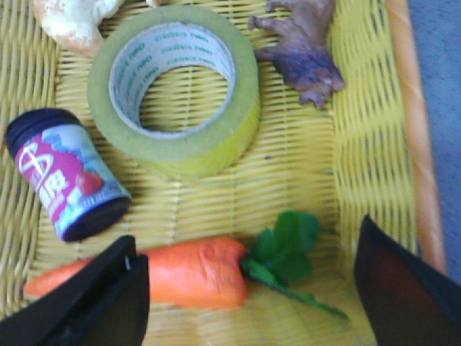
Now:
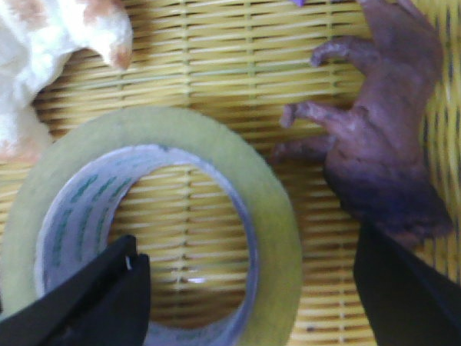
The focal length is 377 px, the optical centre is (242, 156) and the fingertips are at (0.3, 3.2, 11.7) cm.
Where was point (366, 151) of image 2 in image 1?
[294, 37]
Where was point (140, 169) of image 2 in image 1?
[164, 59]
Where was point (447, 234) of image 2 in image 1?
[342, 88]
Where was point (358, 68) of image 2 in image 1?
[291, 9]
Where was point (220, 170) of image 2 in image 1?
[214, 32]
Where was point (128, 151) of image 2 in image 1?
[164, 26]
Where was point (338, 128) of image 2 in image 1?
[278, 28]
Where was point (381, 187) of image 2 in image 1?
[301, 53]
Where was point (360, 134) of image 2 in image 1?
[290, 29]
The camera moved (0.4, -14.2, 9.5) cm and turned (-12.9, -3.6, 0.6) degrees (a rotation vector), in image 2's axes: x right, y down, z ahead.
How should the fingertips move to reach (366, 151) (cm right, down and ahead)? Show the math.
Match in image 1: (294, 37)
Lens distortion: small
Without the rotation = (294, 37) rotated by (12.9, 3.6, -0.6) degrees = (324, -68)
Shift in y = -68 − 151 = -219 px
Pixels from centre = -68 − 156 = -224 px
Depth = (focal length × move down − pixels from centre × move ahead) ÷ shift = (377 × (-14.2) − (-224) × 9.5) ÷ (-219) = (-5353.4 − (-2128)) ÷ (-219) = -3225.4 ÷ (-219) = 14.7 cm
Right of the camera = (x − centre x) × depth ÷ focal length = (366 − 242) × 14.7 ÷ 377 = 4.8 cm
Down from the camera = (y − centre y) × depth ÷ focal length = (151 − 156) × 14.7 ÷ 377 = -0.2 cm
Offset = (right, down, depth) − fingertips = (4.8, -0.2, 14.7) − (0.3, 3.2, 11.7) = (4.5, -3.4, 3.0) cm
Is that point where the fingertips would close? no
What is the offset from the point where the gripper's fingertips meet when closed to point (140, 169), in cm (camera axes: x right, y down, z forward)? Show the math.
Match in image 1: (164, 59)
Lens distortion: small
Without the rotation = (164, 59) rotated by (12.9, 3.6, -0.6) degrees = (181, -36)
Shift in y = -36 − 169 = -205 px
Pixels from centre = -36 − 156 = -192 px
Depth = (focal length × move down − pixels from centre × move ahead) ÷ shift = (377 × (-14.2) − (-192) × 9.5) ÷ (-205) = (-5353.4 − (-1824)) ÷ (-205) = -3529.4 ÷ (-205) = 17.2 cm
Right of the camera = (x − centre x) × depth ÷ focal length = (140 − 242) × 17.2 ÷ 377 = -4.7 cm
Down from the camera = (y − centre y) × depth ÷ focal length = (169 − 156) × 17.2 ÷ 377 = 0.6 cm
Offset = (right, down, depth) − fingertips = (-4.7, 0.6, 17.2) − (0.3, 3.2, 11.7) = (-5.0, -2.6, 5.5) cm
Is that point where the fingertips would close? no
